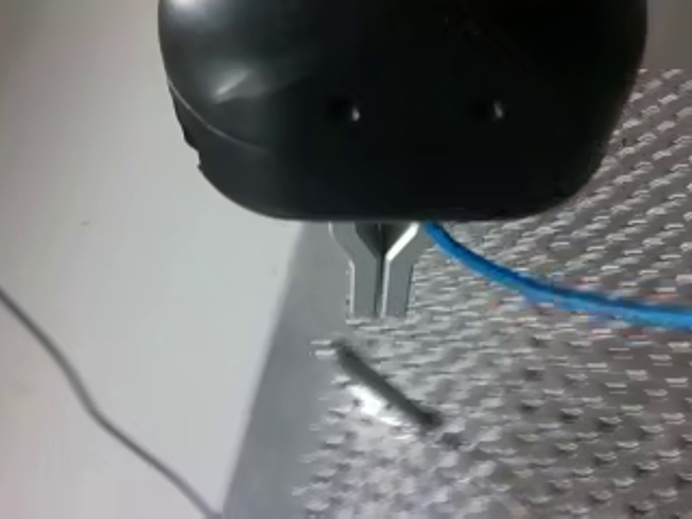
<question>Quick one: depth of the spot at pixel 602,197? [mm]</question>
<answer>The spot at pixel 602,197 sits about 410 millimetres away.</answer>
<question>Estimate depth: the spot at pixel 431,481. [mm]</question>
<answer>Close to 376 millimetres.</answer>
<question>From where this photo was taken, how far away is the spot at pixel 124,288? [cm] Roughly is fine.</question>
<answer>Estimated at 51 centimetres.</answer>
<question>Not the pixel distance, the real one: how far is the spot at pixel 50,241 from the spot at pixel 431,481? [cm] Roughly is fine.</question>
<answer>Straight line: 38 centimetres.</answer>
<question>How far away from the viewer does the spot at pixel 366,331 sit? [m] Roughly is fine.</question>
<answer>Around 0.42 metres.</answer>
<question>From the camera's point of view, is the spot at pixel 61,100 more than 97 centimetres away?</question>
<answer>no</answer>
